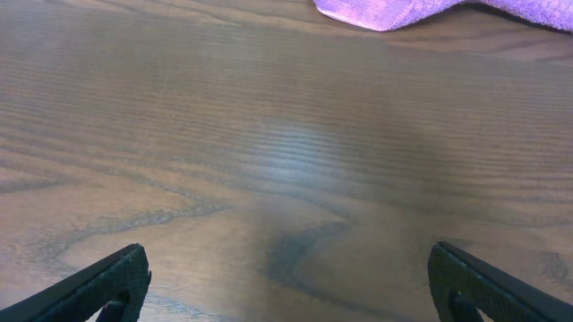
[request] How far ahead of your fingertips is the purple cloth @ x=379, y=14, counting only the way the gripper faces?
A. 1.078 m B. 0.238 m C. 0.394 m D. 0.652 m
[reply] B. 0.238 m
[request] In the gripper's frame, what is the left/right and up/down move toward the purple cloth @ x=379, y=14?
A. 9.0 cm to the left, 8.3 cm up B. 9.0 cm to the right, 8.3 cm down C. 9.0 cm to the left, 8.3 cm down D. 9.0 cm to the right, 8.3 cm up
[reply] D. 9.0 cm to the right, 8.3 cm up
